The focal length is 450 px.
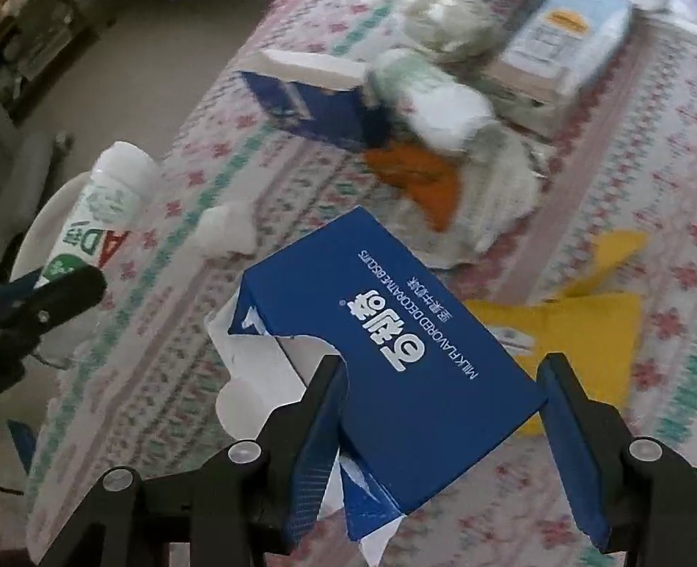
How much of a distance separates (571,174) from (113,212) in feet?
0.788

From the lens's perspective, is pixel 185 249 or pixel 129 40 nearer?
pixel 185 249

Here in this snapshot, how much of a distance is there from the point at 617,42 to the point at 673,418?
0.730 feet

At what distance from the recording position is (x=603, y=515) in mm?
59

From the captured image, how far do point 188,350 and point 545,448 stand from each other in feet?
0.664

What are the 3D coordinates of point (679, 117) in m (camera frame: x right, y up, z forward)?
(0.198, 0.101, 0.208)

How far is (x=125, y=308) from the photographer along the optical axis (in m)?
0.292

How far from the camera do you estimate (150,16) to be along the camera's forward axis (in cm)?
122.1

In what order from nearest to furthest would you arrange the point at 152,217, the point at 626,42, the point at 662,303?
the point at 662,303 < the point at 626,42 < the point at 152,217

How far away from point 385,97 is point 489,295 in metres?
0.127

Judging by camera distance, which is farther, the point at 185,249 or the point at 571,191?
the point at 185,249

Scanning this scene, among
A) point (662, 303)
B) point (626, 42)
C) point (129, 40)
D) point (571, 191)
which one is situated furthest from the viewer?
point (129, 40)

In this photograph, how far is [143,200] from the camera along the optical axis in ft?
0.699

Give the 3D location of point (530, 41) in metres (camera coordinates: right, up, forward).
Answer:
(0.101, 0.141, 0.221)

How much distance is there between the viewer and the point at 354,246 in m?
0.137

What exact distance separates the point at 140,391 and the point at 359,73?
22.9 centimetres

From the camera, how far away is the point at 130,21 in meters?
1.282

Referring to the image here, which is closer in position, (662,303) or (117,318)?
(662,303)

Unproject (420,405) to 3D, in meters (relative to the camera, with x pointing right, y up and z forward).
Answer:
(0.017, -0.030, 0.108)

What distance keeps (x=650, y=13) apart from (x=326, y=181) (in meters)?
0.254

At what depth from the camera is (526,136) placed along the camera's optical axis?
0.239 meters

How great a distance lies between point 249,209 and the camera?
0.275 m

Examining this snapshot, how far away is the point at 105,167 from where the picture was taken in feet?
0.662
